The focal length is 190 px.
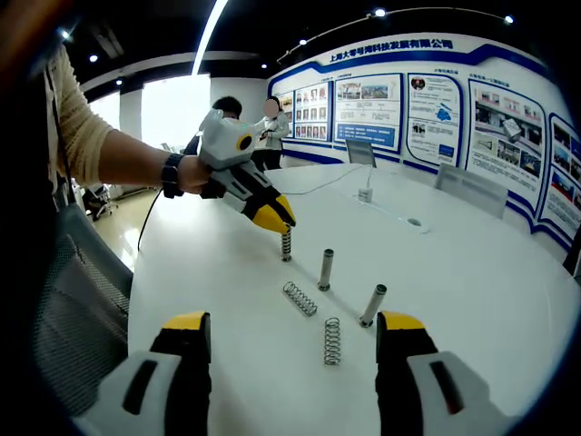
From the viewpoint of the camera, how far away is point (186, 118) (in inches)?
128.98

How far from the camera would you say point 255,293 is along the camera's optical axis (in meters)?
0.227

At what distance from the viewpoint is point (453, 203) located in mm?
608

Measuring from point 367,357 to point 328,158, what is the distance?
10.464ft

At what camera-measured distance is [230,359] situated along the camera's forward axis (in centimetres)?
14.5

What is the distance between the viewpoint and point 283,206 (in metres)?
0.270

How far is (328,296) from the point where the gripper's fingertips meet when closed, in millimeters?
111

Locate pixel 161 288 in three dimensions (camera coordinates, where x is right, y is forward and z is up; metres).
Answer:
(-0.189, 0.214, -0.090)

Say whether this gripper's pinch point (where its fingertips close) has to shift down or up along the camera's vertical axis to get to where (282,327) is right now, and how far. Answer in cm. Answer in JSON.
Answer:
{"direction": "down", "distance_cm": 4.8}

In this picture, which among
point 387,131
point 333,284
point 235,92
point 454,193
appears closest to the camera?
point 333,284

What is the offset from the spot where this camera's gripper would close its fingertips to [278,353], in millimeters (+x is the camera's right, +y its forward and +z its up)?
(-20, 30, -63)

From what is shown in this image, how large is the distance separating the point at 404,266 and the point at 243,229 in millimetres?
305

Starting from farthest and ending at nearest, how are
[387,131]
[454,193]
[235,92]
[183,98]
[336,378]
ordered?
[235,92] > [183,98] > [387,131] > [454,193] > [336,378]

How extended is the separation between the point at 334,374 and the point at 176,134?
4.636m

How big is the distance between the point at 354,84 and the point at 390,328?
2932 millimetres

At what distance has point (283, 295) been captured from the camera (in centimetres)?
22.7

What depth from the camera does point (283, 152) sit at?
4.097m

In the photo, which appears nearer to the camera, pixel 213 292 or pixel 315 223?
pixel 213 292

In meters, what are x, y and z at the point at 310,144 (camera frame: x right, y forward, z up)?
(0.288, 3.306, 1.474)

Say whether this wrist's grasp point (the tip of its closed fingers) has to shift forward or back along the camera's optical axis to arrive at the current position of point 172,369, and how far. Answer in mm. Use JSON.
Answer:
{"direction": "back", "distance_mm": 60}

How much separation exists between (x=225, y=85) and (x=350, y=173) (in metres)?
4.384

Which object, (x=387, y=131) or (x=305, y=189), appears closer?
(x=305, y=189)

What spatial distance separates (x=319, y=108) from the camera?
2807 millimetres

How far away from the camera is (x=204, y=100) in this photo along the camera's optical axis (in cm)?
332.3

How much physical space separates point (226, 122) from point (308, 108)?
3.465m

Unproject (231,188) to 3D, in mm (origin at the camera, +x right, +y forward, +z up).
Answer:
(-81, 238, 48)

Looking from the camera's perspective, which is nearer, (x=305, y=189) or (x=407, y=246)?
(x=407, y=246)
